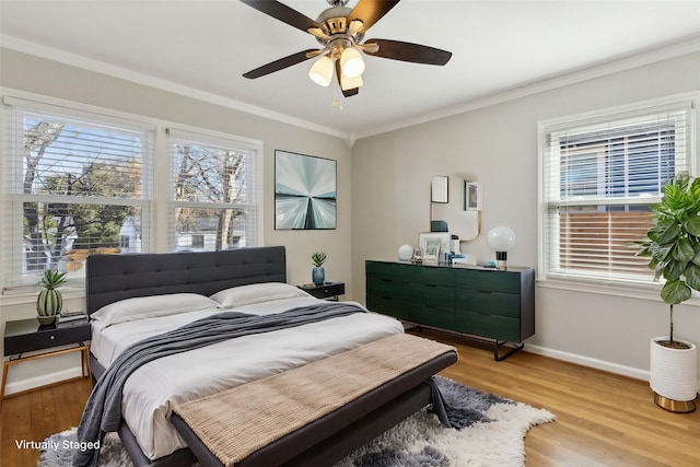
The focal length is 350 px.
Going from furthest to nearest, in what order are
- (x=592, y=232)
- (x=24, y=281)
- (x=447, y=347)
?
(x=592, y=232) > (x=24, y=281) > (x=447, y=347)

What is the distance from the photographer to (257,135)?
13.6 feet

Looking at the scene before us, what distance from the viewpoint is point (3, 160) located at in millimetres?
2611

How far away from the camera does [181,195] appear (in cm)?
357

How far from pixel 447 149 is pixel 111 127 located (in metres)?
3.49

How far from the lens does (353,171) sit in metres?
5.27

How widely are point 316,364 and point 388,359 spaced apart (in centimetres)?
43

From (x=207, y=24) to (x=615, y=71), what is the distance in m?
3.36

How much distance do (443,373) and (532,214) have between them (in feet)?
5.96

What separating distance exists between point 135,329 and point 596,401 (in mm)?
3360

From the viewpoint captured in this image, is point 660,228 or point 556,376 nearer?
point 660,228

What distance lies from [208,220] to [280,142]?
1348mm

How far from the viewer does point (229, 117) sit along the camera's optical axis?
389 cm

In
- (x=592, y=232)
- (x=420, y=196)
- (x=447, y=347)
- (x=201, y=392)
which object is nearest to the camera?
(x=201, y=392)

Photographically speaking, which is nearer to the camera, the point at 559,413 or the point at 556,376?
the point at 559,413

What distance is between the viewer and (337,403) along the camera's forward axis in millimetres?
1575

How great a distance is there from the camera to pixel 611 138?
3.12 meters

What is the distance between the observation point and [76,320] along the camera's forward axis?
276cm

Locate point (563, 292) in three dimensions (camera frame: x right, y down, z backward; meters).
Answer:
(2.06, 0.57, -3.35)

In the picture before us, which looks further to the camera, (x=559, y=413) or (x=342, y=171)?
(x=342, y=171)

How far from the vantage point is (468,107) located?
3.95 meters

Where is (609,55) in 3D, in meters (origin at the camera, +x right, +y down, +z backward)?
(2.14, -1.47, -2.86)

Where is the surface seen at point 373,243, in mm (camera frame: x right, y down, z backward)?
(338, 142, -5000)
